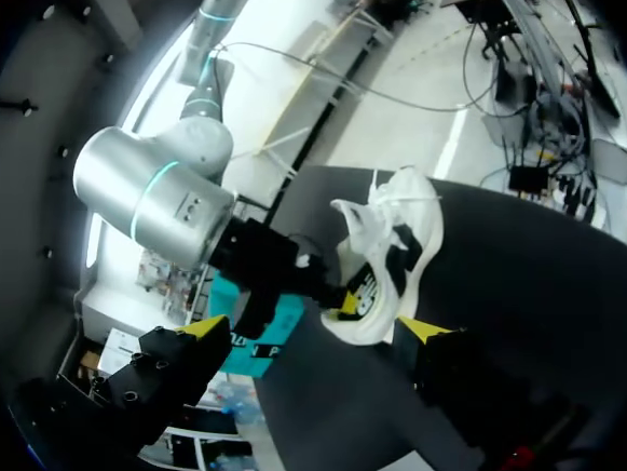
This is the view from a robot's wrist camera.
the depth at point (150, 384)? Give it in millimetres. 45 mm.
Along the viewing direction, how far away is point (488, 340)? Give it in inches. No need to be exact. 7 in.
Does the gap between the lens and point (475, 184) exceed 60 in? No.
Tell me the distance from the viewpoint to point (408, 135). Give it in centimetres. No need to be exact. 159 cm.
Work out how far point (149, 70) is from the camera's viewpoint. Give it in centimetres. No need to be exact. 179 cm.
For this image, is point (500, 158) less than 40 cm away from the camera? No.
